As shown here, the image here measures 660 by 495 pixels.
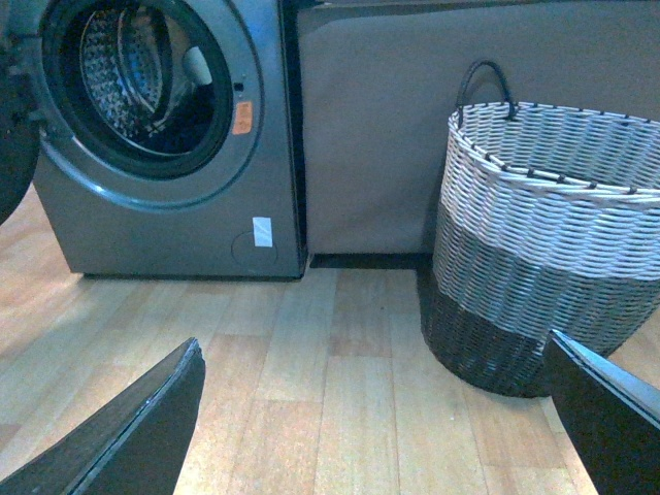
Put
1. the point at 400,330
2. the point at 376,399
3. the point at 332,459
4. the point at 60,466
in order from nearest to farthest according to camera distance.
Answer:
1. the point at 60,466
2. the point at 332,459
3. the point at 376,399
4. the point at 400,330

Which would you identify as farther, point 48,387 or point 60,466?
point 48,387

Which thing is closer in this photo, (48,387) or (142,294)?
(48,387)

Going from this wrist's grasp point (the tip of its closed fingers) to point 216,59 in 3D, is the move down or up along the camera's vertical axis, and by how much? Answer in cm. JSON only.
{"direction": "up", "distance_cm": 38.6}

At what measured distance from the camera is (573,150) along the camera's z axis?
0.78 meters

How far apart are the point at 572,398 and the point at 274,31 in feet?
2.58

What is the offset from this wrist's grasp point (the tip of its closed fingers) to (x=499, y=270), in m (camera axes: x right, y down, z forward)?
(0.249, 0.005, 0.520)

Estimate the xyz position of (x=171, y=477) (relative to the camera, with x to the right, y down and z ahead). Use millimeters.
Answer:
(-33, 47, 85)

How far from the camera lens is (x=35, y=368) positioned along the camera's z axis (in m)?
0.82

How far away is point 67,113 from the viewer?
813 mm

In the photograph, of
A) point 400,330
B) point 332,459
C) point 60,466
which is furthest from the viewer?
point 400,330

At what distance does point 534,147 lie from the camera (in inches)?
31.36

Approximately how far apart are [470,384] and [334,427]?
27.1cm

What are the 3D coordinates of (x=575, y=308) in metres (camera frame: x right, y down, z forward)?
(0.354, 0.081, 0.587)

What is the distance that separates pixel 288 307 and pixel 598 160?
71.0 cm

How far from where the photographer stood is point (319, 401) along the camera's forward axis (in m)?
0.73

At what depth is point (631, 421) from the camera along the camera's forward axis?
0.07m

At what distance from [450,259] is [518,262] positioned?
126mm

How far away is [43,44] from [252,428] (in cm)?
79.5

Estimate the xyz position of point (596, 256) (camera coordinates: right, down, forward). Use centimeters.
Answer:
(35.5, 0.5, 54.3)

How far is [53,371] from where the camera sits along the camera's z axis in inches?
31.84

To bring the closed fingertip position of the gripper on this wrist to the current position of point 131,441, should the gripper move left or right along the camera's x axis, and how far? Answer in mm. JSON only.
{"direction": "left", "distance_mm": 42}

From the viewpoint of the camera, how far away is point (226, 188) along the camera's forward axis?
0.89m

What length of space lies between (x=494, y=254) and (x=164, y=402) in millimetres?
606

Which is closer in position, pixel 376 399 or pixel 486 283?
pixel 486 283

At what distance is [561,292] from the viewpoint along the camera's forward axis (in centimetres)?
58.0

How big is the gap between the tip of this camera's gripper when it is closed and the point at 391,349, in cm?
78.2
